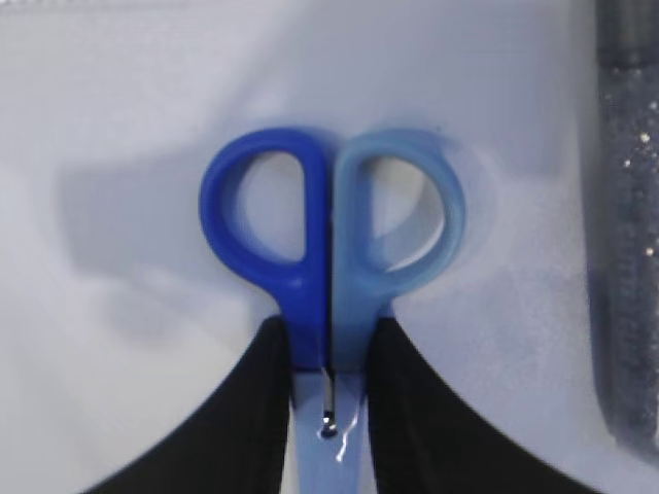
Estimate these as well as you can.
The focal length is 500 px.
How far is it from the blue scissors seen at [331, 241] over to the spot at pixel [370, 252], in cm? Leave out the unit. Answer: 0.9
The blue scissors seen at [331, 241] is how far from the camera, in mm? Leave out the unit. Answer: 104
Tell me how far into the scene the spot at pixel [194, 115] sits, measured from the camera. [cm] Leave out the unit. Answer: 9.9
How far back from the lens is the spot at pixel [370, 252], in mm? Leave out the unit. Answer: 107
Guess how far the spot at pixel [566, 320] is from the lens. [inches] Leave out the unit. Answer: 4.5
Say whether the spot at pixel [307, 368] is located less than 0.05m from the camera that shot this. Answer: no
